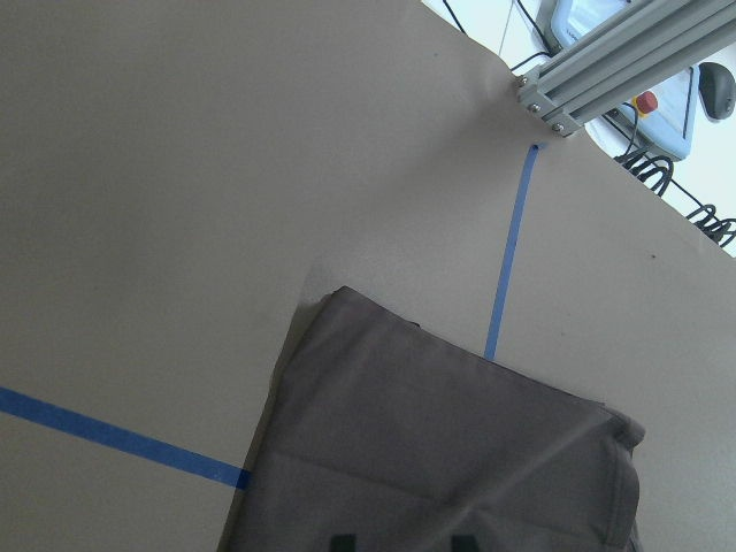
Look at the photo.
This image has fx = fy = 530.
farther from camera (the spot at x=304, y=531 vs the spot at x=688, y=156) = spot at x=688, y=156
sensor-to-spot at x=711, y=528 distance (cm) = 50.7
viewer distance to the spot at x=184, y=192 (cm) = 31.6
